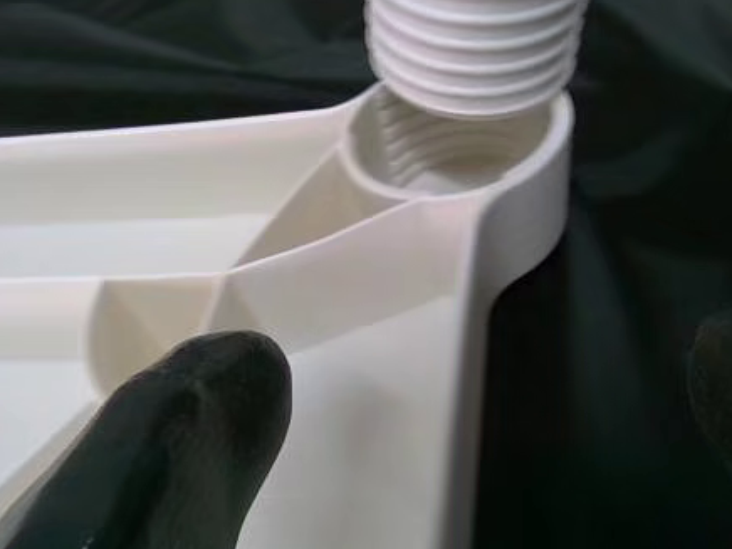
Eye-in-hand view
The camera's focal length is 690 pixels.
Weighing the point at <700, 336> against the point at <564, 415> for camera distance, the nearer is the point at <700, 336>.
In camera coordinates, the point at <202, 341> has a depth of 9.6 cm.
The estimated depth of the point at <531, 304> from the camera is 19.6 cm.
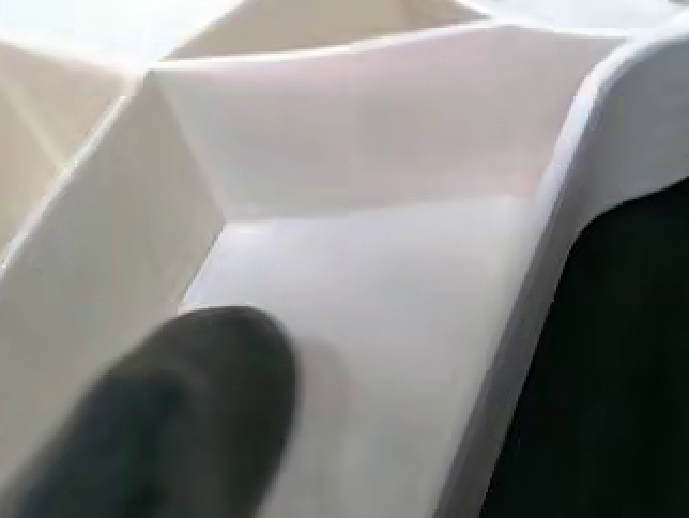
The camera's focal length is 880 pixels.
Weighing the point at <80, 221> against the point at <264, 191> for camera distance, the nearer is the point at <80, 221>.
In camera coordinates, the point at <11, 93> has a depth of 15.4 cm.
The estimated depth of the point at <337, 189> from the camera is 14.8 cm.
